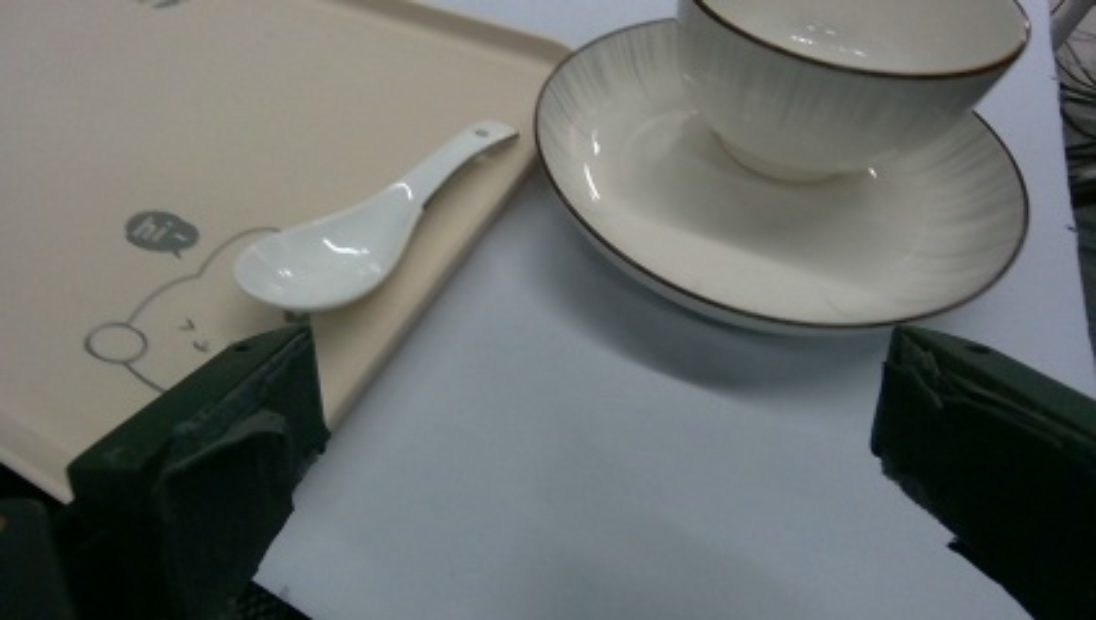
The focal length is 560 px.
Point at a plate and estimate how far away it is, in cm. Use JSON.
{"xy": [864, 251], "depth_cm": 21.2}
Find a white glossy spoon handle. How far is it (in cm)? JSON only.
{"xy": [489, 133], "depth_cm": 24.1}
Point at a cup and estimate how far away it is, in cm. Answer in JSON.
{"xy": [831, 83], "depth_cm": 16.7}
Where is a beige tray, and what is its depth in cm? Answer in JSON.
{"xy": [210, 120], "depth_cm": 25.9}
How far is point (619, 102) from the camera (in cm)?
25.6
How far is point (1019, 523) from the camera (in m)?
0.065
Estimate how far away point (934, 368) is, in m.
0.076
